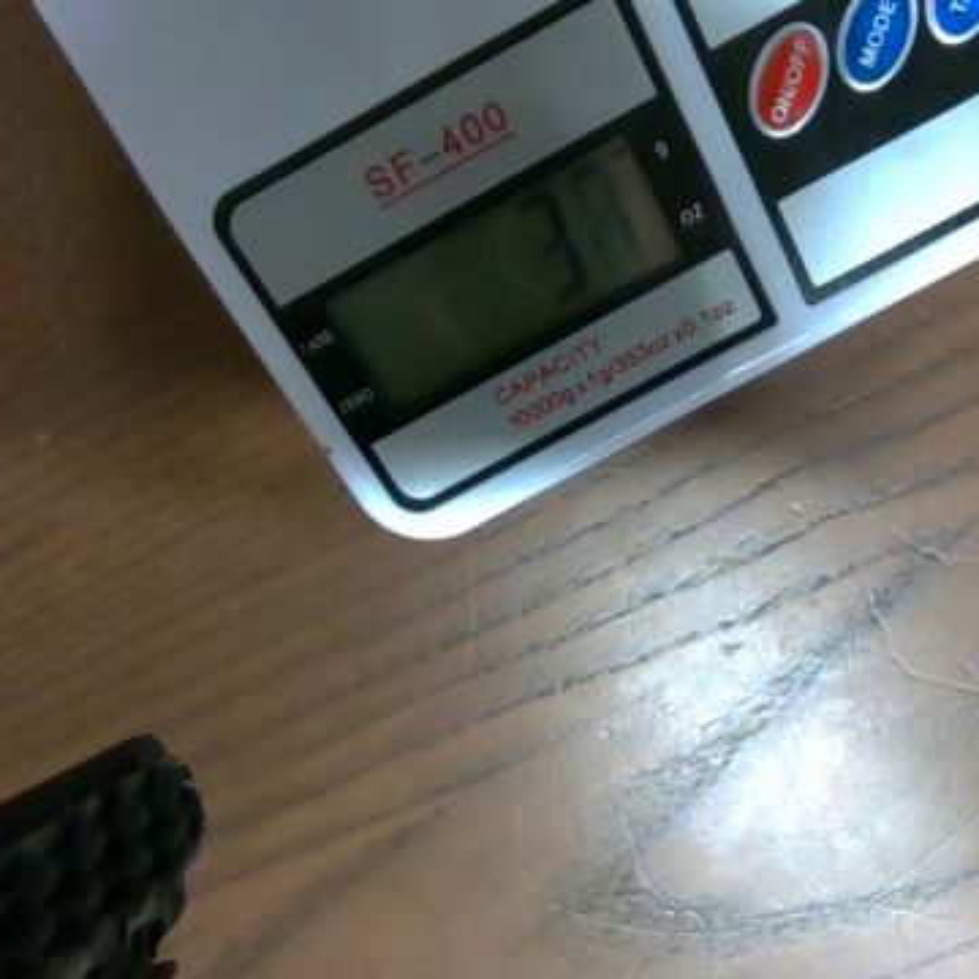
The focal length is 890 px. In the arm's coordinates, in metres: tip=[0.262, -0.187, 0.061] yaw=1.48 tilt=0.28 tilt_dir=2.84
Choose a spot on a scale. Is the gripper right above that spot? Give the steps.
Scale: at (534, 208)
Where the gripper would land: (587, 597)
Gap right in the picture ≈ -0.008 m
Gap up in the picture ≈ 0.069 m
Picture right, in the arm's axes = (cos(yaw), sin(yaw)) = (cos(1.48), sin(1.48)) = (0.091, 0.996)
Picture up, in the arm's axes = (-sin(yaw), cos(yaw)) = (-0.996, 0.091)
Move = gap right × picture right + gap up × picture up = -0.008 × (0.091, 0.996) + 0.069 × (-0.996, 0.091) = (-0.069, -0.002) m
New position = tip + move = (0.262, -0.187) + (-0.069, -0.002) = (0.193, -0.189) m
Length of the move = √((-0.069)² + (-0.002)²) = 0.069 m
Lined up (within 0.02 m)? 0.069 ≥ 0.02, so no
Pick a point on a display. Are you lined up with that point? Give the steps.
Display: at (466, 300)
Where the gripper would land: (587, 597)
Gap right in the picture ≈ -0.019 m
Gap up in the picture ≈ 0.054 m
Picture right, in the arm's axes = (cos(yaw), sin(yaw)) = (cos(1.48), sin(1.48)) = (0.091, 0.996)
Picture up, in the arm's axes = (-sin(yaw), cos(yaw)) = (-0.996, 0.091)
Move = gap right × picture right + gap up × picture up = -0.019 × (0.091, 0.996) + 0.054 × (-0.996, 0.091) = (-0.056, -0.014) m
New position = tip + move = (0.262, -0.187) + (-0.056, -0.014) = (0.206, -0.201) m
Length of the move = √((-0.056)² + (-0.014)²) = 0.058 m
Lined up (within 0.02 m)? 0.058 ≥ 0.02, so no
